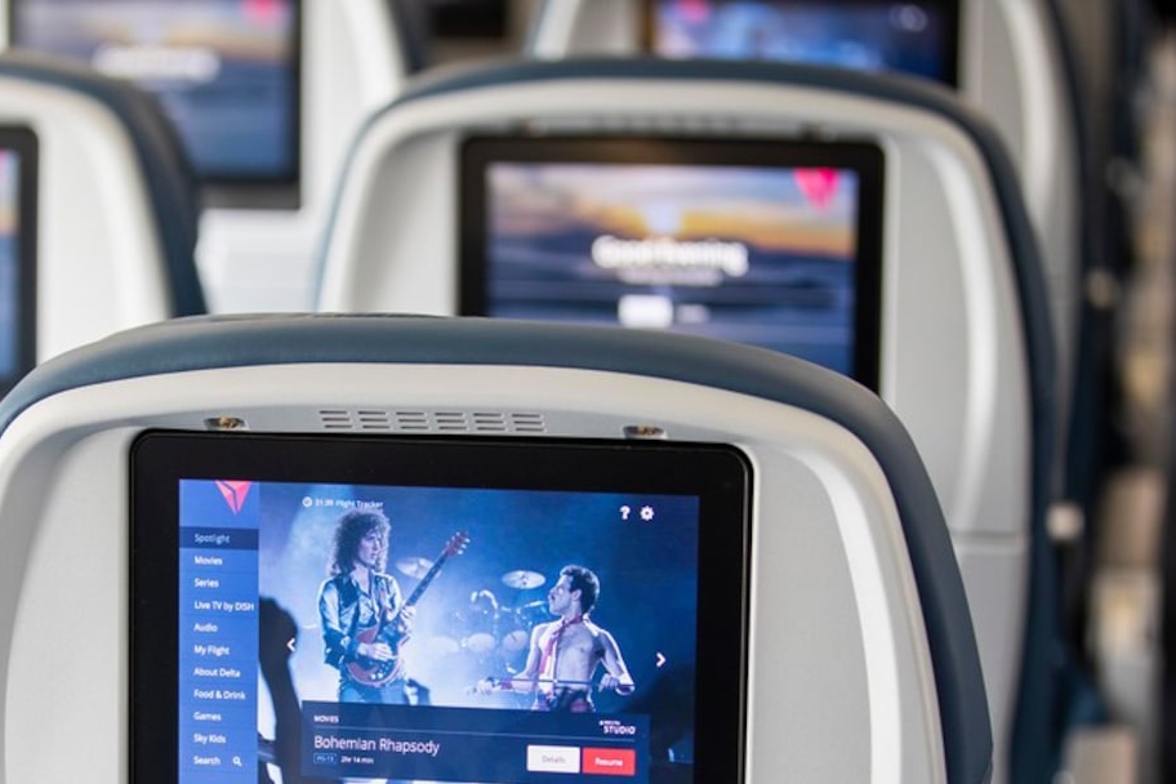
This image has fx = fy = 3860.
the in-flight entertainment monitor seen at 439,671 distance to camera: 1684 mm.
